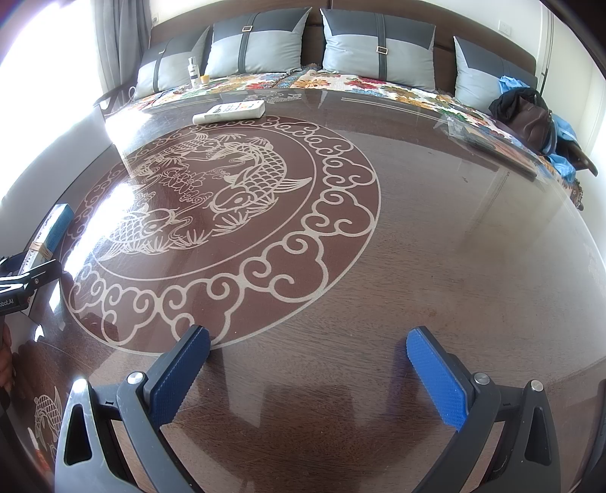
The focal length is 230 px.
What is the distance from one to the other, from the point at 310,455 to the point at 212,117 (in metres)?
0.382

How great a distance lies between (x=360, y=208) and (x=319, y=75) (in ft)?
3.240

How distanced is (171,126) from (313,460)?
46.3 centimetres

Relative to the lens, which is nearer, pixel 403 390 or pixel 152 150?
pixel 403 390

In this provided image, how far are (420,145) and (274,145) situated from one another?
0.180 meters

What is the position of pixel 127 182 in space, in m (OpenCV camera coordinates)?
(-0.214, -0.093, 0.207)

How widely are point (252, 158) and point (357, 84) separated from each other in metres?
0.777

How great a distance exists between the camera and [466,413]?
4.9 centimetres

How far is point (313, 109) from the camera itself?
30.4cm

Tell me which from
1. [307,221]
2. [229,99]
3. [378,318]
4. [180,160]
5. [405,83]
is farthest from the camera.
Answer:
[405,83]

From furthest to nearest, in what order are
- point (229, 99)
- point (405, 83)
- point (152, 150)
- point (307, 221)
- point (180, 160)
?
point (405, 83) > point (229, 99) > point (152, 150) > point (180, 160) > point (307, 221)

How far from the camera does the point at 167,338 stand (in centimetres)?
11.1

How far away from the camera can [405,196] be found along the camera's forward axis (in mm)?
180

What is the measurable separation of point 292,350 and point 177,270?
0.299 feet

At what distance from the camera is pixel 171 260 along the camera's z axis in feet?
0.467

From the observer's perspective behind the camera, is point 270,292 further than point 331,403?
Yes

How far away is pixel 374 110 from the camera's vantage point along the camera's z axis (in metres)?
0.316

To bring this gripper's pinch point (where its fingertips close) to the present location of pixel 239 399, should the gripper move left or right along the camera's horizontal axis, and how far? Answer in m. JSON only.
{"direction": "left", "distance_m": 0.034}

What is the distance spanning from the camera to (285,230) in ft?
0.513

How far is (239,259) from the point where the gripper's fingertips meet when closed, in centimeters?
5.8

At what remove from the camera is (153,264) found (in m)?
0.140

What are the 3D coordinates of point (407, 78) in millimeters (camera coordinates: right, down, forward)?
(469, -846, 762)

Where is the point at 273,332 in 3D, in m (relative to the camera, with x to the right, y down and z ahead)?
(-0.017, 0.037, 0.116)

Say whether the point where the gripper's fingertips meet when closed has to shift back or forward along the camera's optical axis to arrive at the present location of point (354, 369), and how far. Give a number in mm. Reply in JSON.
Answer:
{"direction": "back", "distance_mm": 25}

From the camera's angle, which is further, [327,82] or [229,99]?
[327,82]

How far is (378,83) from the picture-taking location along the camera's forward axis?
0.750m

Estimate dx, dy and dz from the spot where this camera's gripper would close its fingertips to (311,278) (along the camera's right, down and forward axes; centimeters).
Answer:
(0.2, -2.6, 0.6)
